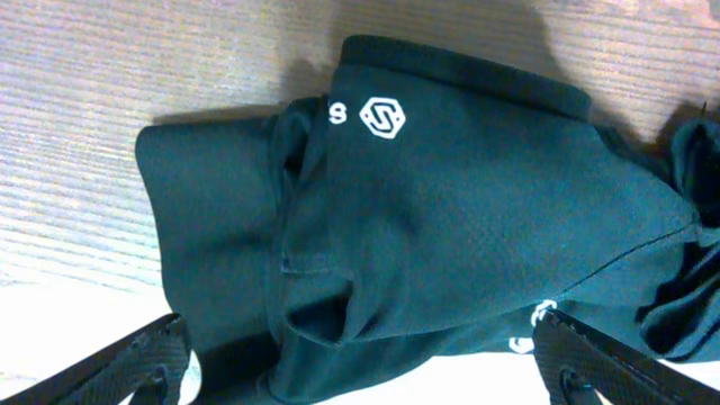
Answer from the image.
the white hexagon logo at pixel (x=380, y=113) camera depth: 0.144 m
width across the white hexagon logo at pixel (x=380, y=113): 0.016 m
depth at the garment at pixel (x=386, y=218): 0.143 m
